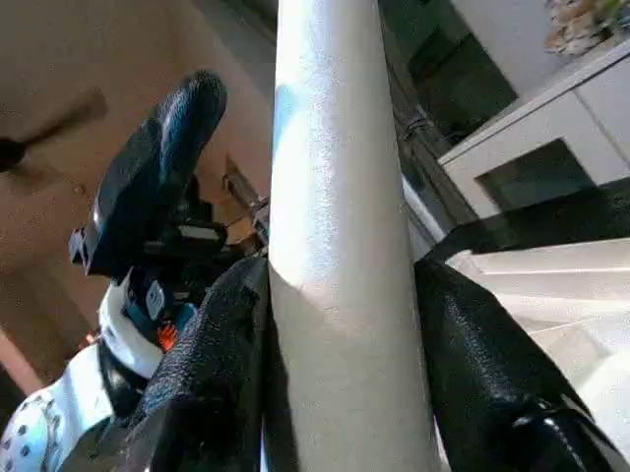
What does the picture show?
A tilted indoor view of a long, pale cylindrical object between dark gripper fingers, with a robot arm, a ceiling fan and white furniture behind.
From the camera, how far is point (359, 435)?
81 mm.
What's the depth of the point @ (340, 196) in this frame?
105 mm.
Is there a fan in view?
Yes, at the left.
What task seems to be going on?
Gripping a pale cylindrical object.
